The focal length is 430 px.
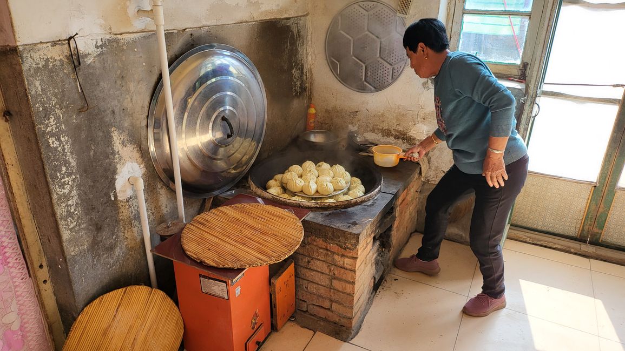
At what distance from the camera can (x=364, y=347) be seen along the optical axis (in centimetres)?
272

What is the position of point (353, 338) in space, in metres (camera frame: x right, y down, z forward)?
(0.26, 1.06, 2.79)

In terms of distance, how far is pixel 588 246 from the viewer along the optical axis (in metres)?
3.76

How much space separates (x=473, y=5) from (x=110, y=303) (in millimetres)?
3222

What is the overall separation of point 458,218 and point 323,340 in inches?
68.5

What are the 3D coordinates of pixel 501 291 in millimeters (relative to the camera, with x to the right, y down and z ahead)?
(1328, 816, 3021)

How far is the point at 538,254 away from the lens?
373 centimetres

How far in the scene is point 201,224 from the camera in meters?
2.39

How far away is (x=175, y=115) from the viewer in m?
2.43

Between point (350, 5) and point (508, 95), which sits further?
point (350, 5)

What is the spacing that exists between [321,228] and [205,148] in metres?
0.88

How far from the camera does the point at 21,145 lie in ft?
6.30

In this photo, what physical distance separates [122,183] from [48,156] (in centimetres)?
45

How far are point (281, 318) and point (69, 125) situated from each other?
1705 mm

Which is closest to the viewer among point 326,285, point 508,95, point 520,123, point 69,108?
point 69,108

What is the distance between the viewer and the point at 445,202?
3.10 metres

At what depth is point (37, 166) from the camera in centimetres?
193

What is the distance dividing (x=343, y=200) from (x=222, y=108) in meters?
0.98

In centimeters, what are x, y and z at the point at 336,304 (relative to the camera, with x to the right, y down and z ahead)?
(15, 84, 279)

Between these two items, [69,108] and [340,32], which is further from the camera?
[340,32]

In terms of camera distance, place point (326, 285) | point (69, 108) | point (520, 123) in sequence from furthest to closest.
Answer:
point (520, 123) > point (326, 285) > point (69, 108)

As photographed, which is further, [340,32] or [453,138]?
[340,32]

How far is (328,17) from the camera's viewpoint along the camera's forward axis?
3.66 m
